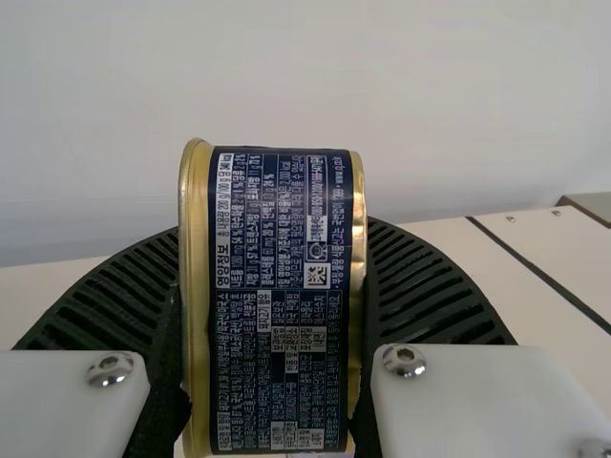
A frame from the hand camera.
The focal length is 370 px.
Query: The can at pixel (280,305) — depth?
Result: 10 cm
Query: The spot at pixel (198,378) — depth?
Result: 10 cm
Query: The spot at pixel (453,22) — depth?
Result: 41 cm
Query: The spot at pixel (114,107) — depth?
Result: 34 cm
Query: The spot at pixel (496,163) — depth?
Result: 57 cm
